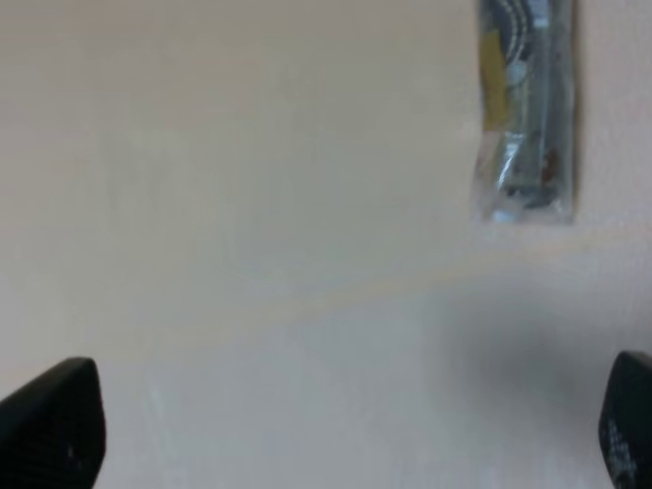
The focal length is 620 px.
Could you tell me how far apart the point at column 50, row 39 and the packet at column 525, row 113 really are?
8.9 in
Let me know whether the packet at column 525, row 113 is farther from the camera than 6 in. True or false?
true
Depth of the point at column 136, row 131 from the viewer?
12.0 in
How far away does the point at column 552, row 295 sit from the point where this was shot?
11.4 in
